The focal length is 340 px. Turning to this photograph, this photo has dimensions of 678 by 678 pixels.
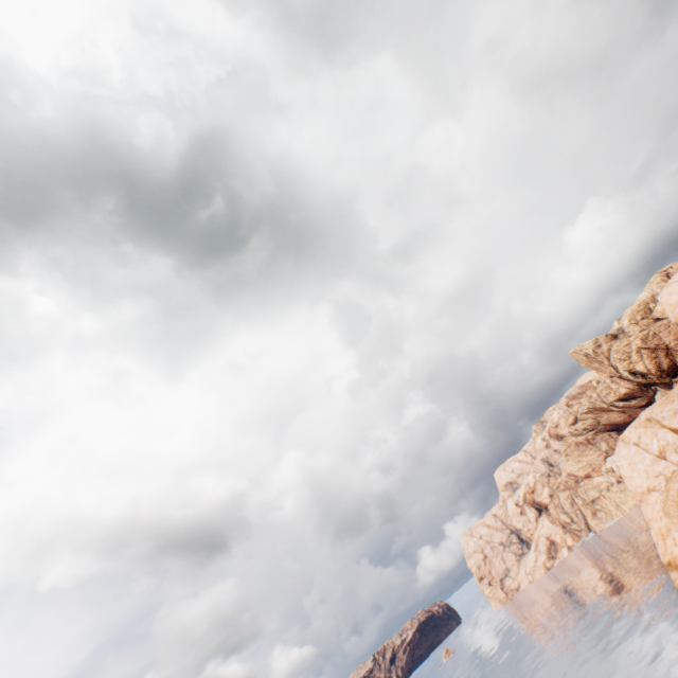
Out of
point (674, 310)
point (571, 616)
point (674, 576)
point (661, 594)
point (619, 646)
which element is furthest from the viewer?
point (571, 616)

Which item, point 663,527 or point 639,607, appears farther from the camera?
point 639,607

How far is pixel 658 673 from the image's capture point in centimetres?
4019

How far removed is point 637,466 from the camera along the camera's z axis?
41406 mm

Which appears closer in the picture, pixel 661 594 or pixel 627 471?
pixel 627 471

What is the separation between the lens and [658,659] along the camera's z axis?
138 feet

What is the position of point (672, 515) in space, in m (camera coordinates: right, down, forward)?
(36.39, 19.27, 37.03)

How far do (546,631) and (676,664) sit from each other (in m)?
49.2

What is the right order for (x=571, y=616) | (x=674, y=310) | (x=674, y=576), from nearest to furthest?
(x=674, y=576) → (x=674, y=310) → (x=571, y=616)

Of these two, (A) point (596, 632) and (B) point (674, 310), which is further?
(A) point (596, 632)

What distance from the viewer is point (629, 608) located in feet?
191

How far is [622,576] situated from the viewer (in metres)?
71.8

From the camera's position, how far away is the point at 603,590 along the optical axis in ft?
241

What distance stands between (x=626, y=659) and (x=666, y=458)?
32.2 meters

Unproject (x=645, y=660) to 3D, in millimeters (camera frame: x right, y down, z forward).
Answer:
(39637, 41553, 43812)

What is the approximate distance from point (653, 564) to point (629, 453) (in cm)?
4501

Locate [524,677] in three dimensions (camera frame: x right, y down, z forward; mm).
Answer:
(36060, 65647, 65750)

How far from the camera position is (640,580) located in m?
64.3

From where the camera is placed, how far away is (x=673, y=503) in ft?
120

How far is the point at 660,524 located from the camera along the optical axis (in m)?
38.4

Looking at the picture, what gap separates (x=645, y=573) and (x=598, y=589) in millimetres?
15846

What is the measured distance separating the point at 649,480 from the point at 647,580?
132 feet

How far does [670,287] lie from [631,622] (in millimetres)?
52934
